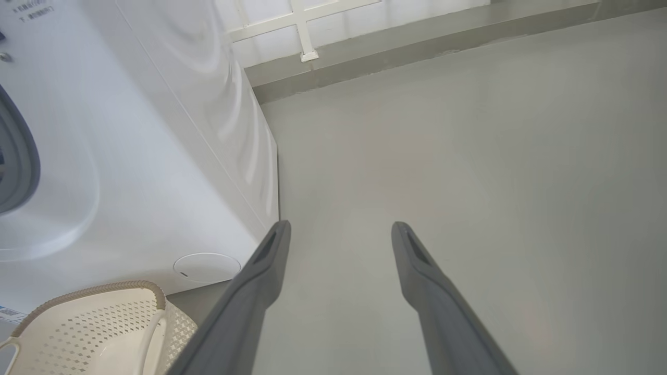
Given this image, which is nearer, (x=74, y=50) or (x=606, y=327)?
(x=74, y=50)

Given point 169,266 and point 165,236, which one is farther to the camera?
point 169,266

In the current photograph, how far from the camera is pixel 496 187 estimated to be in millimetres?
535

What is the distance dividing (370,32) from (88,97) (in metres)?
1.188

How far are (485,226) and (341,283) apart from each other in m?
0.296

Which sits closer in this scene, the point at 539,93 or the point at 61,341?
the point at 61,341

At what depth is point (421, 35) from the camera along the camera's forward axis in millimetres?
988

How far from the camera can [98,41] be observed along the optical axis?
199mm

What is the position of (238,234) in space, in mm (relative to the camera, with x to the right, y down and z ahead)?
(-145, 40, 401)

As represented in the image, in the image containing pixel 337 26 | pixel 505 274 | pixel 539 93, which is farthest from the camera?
pixel 337 26

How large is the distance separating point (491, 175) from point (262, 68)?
100.6 cm

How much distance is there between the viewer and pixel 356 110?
0.856 meters

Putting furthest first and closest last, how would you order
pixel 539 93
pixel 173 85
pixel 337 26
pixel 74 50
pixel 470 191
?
pixel 337 26, pixel 539 93, pixel 470 191, pixel 173 85, pixel 74 50

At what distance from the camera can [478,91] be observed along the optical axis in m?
0.779

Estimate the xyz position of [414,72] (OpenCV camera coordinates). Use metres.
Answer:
(0.309, -0.510, 0.944)

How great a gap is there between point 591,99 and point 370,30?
0.857m

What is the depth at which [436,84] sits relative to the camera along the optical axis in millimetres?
856

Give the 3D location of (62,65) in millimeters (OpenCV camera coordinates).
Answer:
(-228, -122, 205)

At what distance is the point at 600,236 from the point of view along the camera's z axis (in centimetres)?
42.0

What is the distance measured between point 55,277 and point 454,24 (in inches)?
55.03

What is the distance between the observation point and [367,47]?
1021 millimetres

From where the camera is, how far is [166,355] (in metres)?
0.340

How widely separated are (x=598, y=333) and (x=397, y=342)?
0.278 meters
